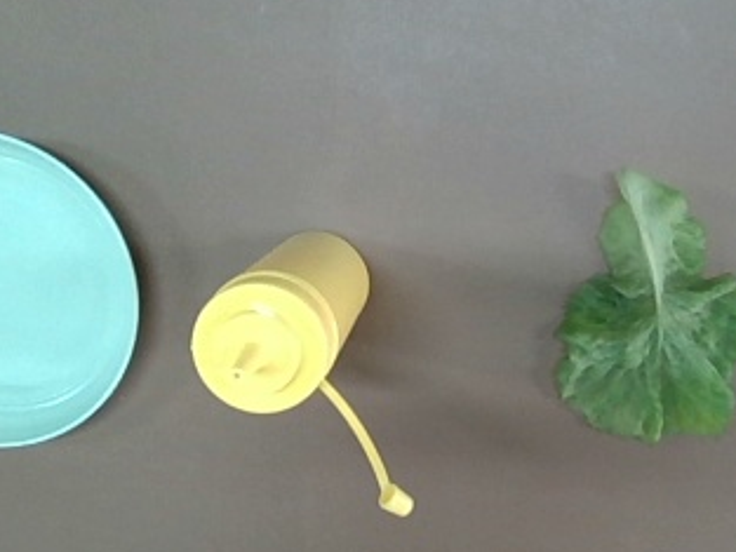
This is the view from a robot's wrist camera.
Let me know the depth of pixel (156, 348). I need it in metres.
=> Depth: 0.602 metres.
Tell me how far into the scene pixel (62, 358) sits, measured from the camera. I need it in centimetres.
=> I'd say 60.5 centimetres.
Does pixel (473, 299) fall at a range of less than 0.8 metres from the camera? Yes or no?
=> yes
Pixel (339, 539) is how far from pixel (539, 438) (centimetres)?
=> I get 15.2 centimetres.
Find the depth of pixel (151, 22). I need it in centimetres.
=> Looks like 56.4 centimetres.
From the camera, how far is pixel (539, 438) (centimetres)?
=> About 57.5 centimetres.
